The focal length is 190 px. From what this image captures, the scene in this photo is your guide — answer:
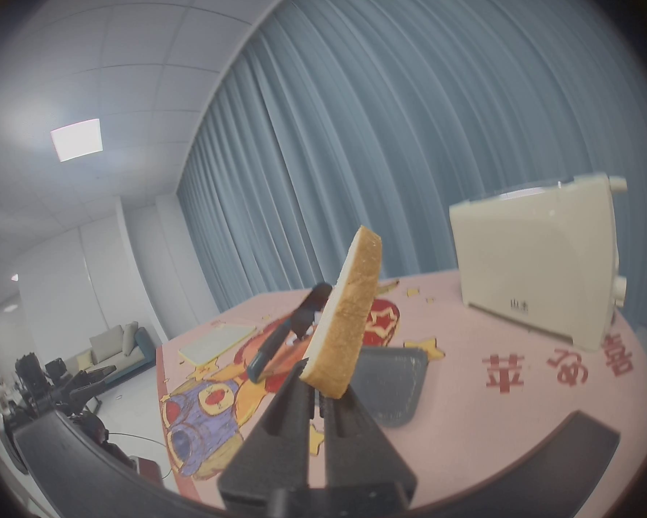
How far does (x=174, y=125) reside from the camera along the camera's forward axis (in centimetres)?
164.0

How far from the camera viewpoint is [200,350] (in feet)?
1.409

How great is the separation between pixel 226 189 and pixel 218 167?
1.039ft

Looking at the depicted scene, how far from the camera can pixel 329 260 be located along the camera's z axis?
4.083 feet

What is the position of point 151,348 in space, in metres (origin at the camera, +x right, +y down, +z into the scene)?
(-3.001, 1.532, 2.341)

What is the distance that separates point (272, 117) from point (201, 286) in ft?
10.819

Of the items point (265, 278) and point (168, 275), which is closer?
point (265, 278)

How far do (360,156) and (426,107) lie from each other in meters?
0.401

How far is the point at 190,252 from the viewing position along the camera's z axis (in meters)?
3.190

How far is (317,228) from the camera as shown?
3.959 feet

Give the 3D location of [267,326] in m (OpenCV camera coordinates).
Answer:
(-0.147, 0.179, 0.467)

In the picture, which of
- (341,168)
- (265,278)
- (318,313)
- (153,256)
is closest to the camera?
(318,313)

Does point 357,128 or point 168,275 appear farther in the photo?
point 168,275

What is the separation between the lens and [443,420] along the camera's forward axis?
11.5 cm

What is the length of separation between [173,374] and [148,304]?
3.196 m

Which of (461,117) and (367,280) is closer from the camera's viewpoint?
(367,280)

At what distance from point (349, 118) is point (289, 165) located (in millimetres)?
498

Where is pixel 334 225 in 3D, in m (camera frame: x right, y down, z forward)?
(0.064, -0.201, 1.135)

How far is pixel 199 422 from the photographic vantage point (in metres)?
0.178

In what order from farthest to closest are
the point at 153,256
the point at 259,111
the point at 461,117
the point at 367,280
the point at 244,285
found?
1. the point at 153,256
2. the point at 244,285
3. the point at 259,111
4. the point at 461,117
5. the point at 367,280

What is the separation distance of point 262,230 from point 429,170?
134.3 cm

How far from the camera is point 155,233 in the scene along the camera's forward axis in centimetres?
280.4

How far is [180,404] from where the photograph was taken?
220 mm
